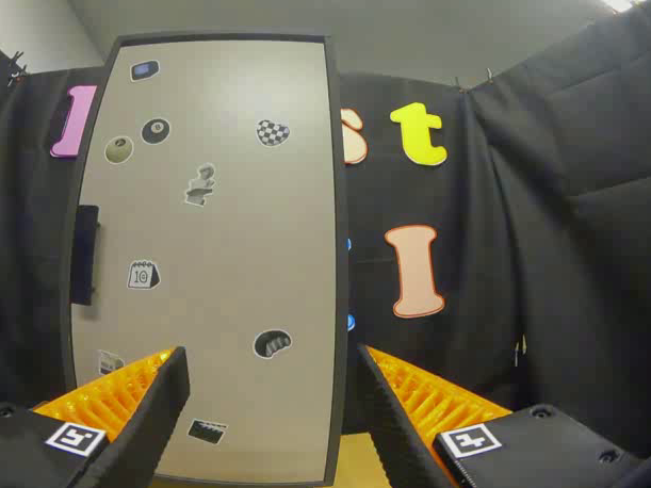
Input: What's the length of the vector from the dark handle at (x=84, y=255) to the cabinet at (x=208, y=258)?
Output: 0.160 m
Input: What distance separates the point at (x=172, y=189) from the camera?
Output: 0.404 m
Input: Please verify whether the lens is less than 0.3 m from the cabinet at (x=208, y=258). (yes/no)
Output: No
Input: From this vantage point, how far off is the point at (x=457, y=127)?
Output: 1.072 m
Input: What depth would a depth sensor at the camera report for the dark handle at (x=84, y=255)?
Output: 0.339 m
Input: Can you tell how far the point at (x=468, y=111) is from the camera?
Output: 1.064 m
